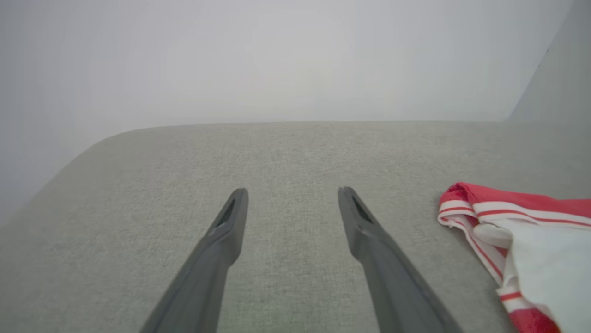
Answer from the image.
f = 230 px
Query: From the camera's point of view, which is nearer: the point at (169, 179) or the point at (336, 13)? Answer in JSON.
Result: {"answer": "point at (169, 179)"}
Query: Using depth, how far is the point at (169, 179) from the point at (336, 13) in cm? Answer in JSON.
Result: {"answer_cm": 45.3}
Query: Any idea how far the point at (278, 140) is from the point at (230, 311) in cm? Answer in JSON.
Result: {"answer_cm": 23.5}
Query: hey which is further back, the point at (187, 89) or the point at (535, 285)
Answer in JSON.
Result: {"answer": "point at (187, 89)"}
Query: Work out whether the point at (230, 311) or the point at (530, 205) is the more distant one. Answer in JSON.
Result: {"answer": "point at (530, 205)"}
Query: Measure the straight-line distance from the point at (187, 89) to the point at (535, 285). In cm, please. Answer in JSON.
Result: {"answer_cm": 62.2}
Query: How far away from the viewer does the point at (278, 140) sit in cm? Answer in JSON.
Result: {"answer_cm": 34.9}
